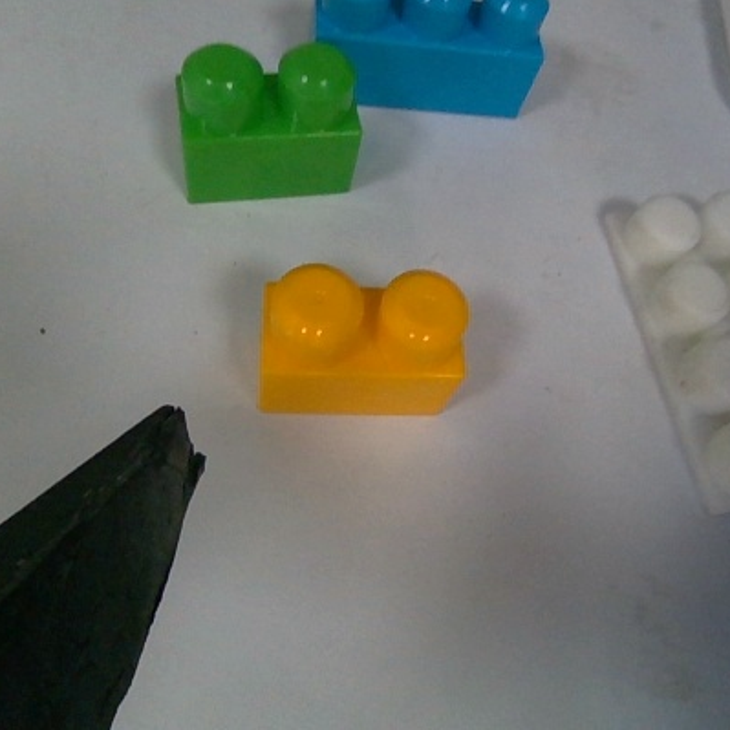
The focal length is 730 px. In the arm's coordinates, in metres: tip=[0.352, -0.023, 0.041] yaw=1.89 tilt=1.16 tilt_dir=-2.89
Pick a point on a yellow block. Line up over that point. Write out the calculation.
Yellow block: pixel (365, 339)
Spot straight below the gripper: (359, 656)
Error right in the image ≈ -0.009 m
Error up in the image ≈ 0.079 m
Image right, in the arm's axes = (cos(yaw), sin(yaw)) = (cos(1.89), sin(1.89)) = (-0.314, 0.949)
Image up, in the arm's axes = (-sin(yaw), cos(yaw)) = (-0.949, -0.314)
Move = error right × image right + error up × image up = -0.009 × (-0.314, 0.949) + 0.079 × (-0.949, -0.314) = (-0.072, -0.033) m
Target = tip + move = (0.352, -0.023) + (-0.072, -0.033) = (0.280, -0.056) m
Length of the move = √((-0.072)² + (-0.033)²) = 0.079 m
Lined up before moving (within 0.02 m)? 0.079 ≥ 0.02, so no
